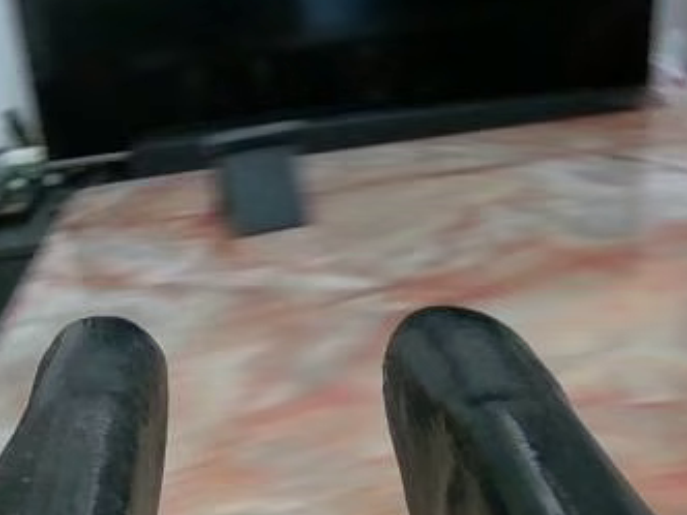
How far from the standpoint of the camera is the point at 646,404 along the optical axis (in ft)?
1.265

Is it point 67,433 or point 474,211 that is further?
point 474,211

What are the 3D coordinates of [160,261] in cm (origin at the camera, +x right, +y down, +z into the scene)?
(-13.6, 0.4, 61.9)

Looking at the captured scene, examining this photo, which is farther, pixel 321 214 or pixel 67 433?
pixel 321 214

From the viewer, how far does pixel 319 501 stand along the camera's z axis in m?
0.332

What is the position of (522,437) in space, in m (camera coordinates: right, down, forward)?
(0.015, 0.016, 0.075)

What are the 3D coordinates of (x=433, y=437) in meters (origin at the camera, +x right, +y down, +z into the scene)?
(0.009, 0.018, 0.087)

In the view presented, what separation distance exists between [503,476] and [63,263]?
61.4cm

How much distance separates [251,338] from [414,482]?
388 mm

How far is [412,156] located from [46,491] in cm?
81.1

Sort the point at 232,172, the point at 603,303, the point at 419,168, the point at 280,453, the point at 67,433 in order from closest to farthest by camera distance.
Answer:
1. the point at 67,433
2. the point at 280,453
3. the point at 603,303
4. the point at 232,172
5. the point at 419,168

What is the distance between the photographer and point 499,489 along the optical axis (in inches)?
2.78

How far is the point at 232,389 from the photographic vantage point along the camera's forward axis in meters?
0.424

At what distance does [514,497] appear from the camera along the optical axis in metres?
0.069

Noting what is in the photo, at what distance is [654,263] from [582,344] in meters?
0.117

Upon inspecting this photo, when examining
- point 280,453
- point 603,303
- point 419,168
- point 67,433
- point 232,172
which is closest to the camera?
point 67,433

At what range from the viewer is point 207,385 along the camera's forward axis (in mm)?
431

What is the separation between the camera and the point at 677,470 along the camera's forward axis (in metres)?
0.339

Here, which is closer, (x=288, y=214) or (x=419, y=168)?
(x=288, y=214)

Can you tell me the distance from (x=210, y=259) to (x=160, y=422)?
0.528 meters

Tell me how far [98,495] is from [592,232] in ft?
1.837

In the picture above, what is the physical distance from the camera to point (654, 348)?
433 mm

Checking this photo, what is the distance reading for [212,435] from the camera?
1.258 ft
